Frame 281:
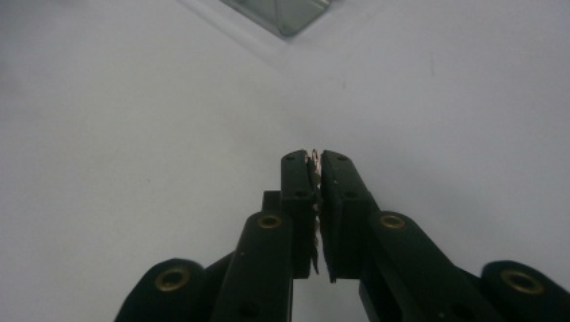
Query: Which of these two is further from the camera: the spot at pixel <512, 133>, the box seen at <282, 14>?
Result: The box seen at <282, 14>.
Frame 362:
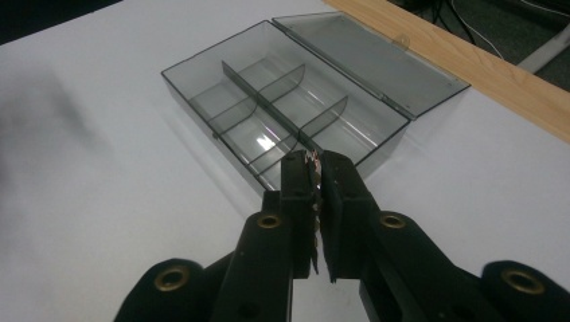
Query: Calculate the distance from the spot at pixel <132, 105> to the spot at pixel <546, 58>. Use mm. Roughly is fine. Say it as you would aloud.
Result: One thousand six hundred thirty-eight millimetres.
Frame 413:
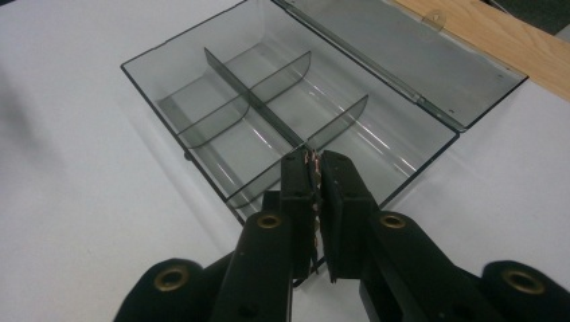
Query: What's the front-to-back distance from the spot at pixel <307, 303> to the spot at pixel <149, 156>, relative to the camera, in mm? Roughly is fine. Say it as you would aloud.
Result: Fifty-one millimetres.
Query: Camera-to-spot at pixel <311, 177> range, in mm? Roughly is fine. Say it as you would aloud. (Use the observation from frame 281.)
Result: Ninety millimetres.
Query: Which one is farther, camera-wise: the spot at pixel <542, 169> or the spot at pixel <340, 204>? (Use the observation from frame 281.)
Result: The spot at pixel <542, 169>.
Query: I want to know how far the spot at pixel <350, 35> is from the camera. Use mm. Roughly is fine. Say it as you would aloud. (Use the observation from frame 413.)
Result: Two hundred sixty-eight millimetres.
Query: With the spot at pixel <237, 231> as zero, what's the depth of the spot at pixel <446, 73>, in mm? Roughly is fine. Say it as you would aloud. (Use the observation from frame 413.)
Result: Fifty-six millimetres.
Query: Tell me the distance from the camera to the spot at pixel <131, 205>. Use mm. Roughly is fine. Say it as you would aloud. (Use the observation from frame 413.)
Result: One hundred ninety-six millimetres.
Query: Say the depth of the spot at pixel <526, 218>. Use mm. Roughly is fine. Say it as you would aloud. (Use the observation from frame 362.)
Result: Two hundred twenty-nine millimetres.
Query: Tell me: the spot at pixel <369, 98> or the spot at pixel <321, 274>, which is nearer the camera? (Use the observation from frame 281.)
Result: The spot at pixel <321, 274>.
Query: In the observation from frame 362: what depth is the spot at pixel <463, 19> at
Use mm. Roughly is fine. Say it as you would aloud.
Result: One thousand four hundred seventy-four millimetres.
